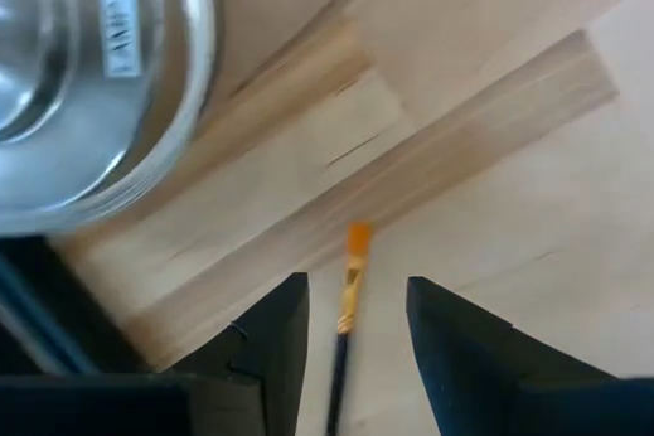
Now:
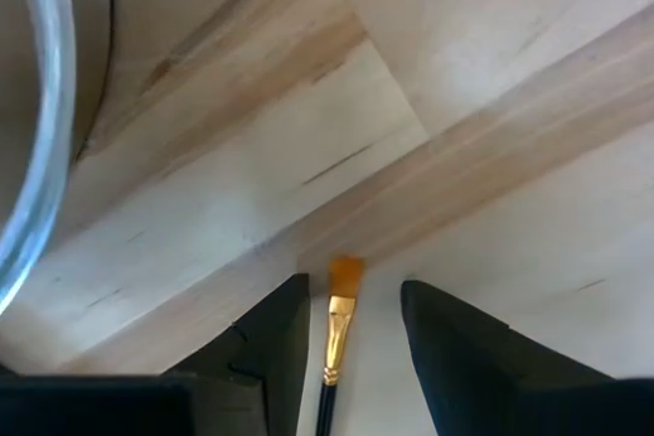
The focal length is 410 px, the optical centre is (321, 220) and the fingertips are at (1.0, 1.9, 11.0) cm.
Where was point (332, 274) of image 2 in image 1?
[348, 235]
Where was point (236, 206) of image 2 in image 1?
[280, 183]
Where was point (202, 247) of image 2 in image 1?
[255, 213]
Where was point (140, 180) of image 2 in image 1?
[218, 162]
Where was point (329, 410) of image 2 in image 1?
[345, 358]
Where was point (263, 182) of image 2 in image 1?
[301, 163]
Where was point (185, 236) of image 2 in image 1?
[245, 203]
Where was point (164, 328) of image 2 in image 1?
[222, 278]
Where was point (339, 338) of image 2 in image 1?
[353, 291]
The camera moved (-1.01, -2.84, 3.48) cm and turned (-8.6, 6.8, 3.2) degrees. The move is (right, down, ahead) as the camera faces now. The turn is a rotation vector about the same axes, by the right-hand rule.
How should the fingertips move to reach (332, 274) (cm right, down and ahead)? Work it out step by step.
In image 1: (348, 235)
Lens distortion: small
Corrected for the turn = (348, 235) rotated by (8.6, -6.8, -3.2) degrees = (298, 173)
Disparity in y = 173 - 274 = -101 px
Pixels from centre = 173 - 220 = -47 px
Depth = (focal length * move down - pixels from centre * move ahead) / disparity = (410 * (-2.84) - (-47) * 3.48) / (-101) = (-1164.4 - (-163.56)) / (-101) = -1000.84 / (-101) = 9.9 cm
Right of the camera = (x - centre x) * depth / focal length = (332 - 321) * 9.9 / 410 = 0.3 cm
Down from the camera = (y - centre y) * depth / focal length = (274 - 220) * 9.9 / 410 = 1.3 cm
From the fingertips = (right, down, depth) - fingertips = (0.3, 1.3, 9.9) - (1.0, 1.9, 11.0) = (-0.7, -0.6, -1.1) cm
Between the fingers? yes
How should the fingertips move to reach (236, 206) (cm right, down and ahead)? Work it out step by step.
In image 1: (280, 183)
Lens distortion: small
Corrected for the turn = (280, 183) rotated by (8.6, -6.8, -3.2) degrees = (224, 122)
Disparity in y = 122 - 206 = -84 px
Pixels from centre = 122 - 220 = -98 px
Depth = (focal length * move down - pixels from centre * move ahead) / disparity = (410 * (-2.84) - (-98) * 3.48) / (-84) = (-1164.4 - (-341.04)) / (-84) = -823.36 / (-84) = 9.8 cm
Right of the camera = (x - centre x) * depth / focal length = (236 - 321) * 9.8 / 410 = -2.0 cm
Down from the camera = (y - centre y) * depth / focal length = (206 - 220) * 9.8 / 410 = -0.3 cm
From the fingertips = (right, down, depth) - fingertips = (-2.0, -0.3, 9.8) - (1.0, 1.9, 11.0) = (-3.0, -2.2, -1.2) cm
Between the fingers? no
